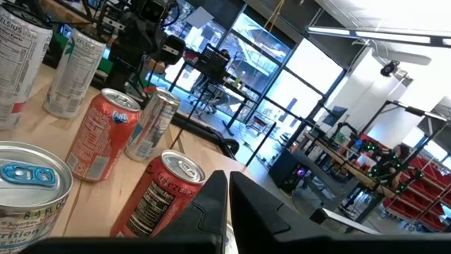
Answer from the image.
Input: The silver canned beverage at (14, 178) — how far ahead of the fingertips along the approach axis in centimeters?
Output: 5.0
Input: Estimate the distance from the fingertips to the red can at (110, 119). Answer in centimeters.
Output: 25.4
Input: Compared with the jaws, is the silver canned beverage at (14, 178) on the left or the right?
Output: left
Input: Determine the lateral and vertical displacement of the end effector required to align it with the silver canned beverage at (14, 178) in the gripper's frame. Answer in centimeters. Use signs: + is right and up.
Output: -13.6, -2.5
